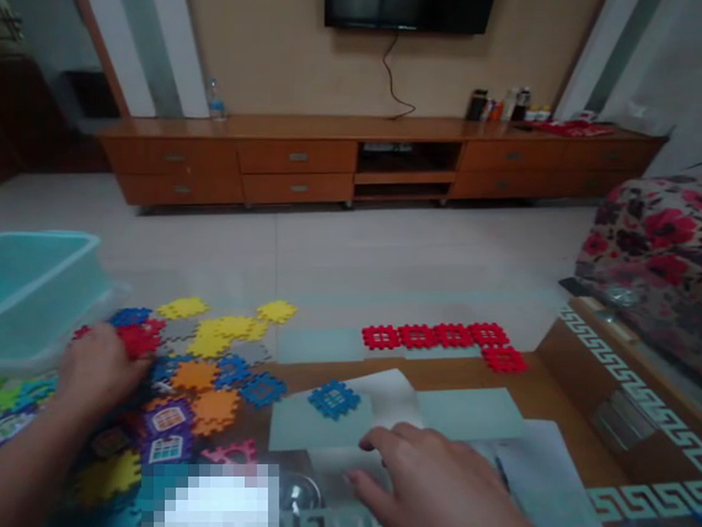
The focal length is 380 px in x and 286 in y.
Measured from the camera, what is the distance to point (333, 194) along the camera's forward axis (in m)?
1.80

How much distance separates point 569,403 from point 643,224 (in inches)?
25.46

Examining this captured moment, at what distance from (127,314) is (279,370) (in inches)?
11.07

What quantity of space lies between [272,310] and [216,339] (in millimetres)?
102

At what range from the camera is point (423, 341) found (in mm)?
568

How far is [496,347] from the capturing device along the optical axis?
0.56 meters

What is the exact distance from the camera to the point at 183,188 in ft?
5.75

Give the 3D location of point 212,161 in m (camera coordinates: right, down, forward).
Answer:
(-0.612, -0.594, 1.686)

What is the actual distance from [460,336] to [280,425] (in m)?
0.30

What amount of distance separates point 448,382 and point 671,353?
67.9cm

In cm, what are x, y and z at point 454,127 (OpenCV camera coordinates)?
(56.8, -98.1, 211.2)

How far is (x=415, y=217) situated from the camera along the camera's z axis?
1940mm

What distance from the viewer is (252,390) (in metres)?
0.48

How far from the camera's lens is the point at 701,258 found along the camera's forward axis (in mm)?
938

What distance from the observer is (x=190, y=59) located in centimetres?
163.6

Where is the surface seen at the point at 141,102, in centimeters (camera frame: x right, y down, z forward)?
(-96.3, -97.3, 176.0)

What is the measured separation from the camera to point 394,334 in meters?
0.58

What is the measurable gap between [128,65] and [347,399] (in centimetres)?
199.9
